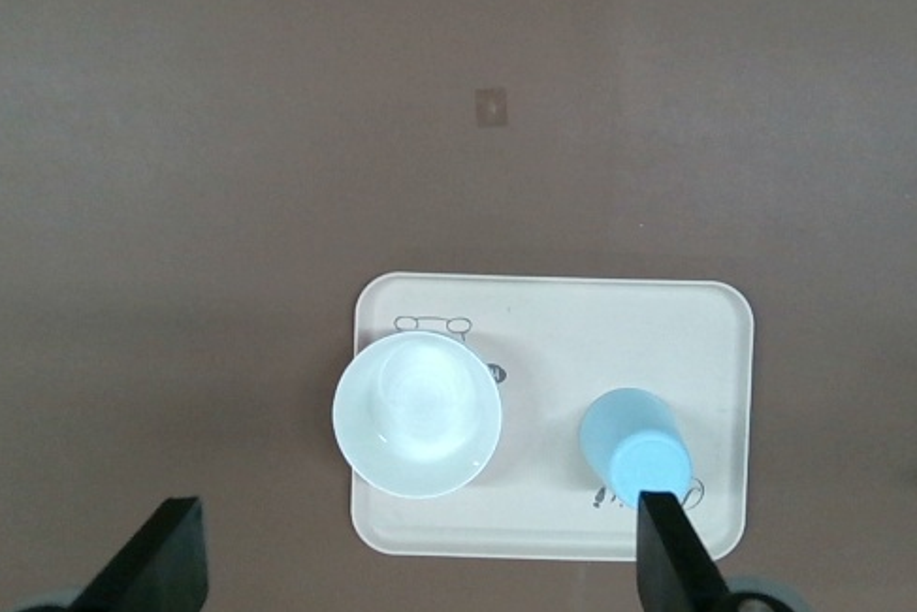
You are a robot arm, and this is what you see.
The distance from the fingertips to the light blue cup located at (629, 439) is 35 cm.
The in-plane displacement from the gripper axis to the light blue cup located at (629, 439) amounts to 12 cm to the right and 10 cm down.
